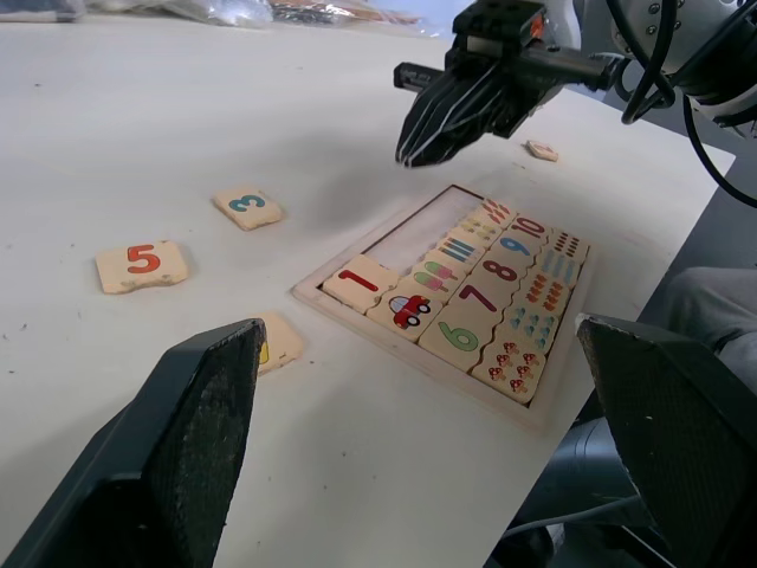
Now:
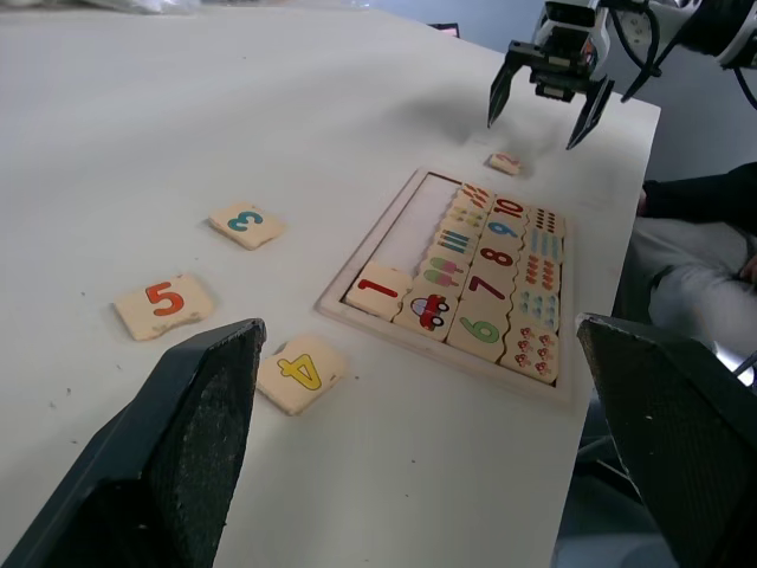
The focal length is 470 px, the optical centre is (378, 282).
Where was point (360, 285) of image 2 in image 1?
[340, 275]
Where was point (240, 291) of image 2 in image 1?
[220, 265]
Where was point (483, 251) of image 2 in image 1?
[486, 263]
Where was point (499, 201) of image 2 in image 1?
[520, 220]
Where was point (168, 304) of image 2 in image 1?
[144, 264]
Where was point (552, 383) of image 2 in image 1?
[526, 404]
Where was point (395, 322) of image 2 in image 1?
[368, 315]
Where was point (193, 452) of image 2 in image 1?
on the gripper
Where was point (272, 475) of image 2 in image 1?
hidden
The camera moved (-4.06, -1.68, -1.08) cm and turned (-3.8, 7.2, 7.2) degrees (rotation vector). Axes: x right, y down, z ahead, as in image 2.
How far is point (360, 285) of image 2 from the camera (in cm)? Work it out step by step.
Same point in image 1: (340, 275)
Lens distortion: small
With the camera's turn undone = (340, 275) rotated by (3.8, -7.2, -7.2) degrees = (277, 252)
Shift in x = 277 - 360 = -83 px
Pixels from centre = 277 - 378 = -101 px
Depth = (focal length · move right - pixels from centre · move ahead) / shift = (470 · (-4.06) - (-101) · (-1.08)) / (-83) = (-1908.2 - 109.08) / (-83) = -2017.28 / (-83) = 24.3 cm
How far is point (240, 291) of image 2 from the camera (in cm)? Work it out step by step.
Same point in image 1: (220, 265)
Lens distortion: small
With the camera's turn undone = (220, 265) rotated by (3.8, -7.2, -7.2) degrees = (147, 257)
Shift in x = 147 - 240 = -93 px
Pixels from centre = 147 - 378 = -231 px
Depth = (focal length · move right - pixels from centre · move ahead) / shift = (470 · (-4.06) - (-231) · (-1.08)) / (-93) = (-1908.2 - 249.48) / (-93) = -2157.68 / (-93) = 23.2 cm
